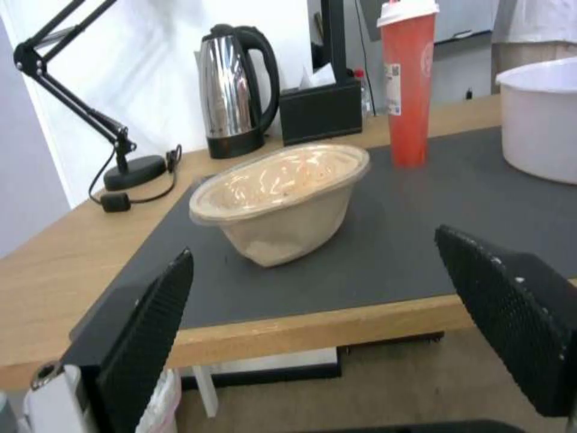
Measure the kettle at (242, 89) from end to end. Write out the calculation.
True size ≈ 19.6 cm
Edge pixels: (200, 93), (279, 87)
Apparent size = √((279 - 200)² + (93 - 87)²) = 79 px
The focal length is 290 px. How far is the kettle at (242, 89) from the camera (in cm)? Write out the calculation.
Depth = focal length × true size / apparent size = 290 × 19.6 / 79 = 71.9 cm
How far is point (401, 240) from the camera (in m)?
0.303
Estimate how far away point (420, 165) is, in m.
0.474
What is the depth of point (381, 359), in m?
1.203
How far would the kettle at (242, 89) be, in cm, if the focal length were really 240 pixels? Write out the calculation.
Depth = focal length × true size / apparent size = 240 × 19.6 / 79 = 59.5 cm
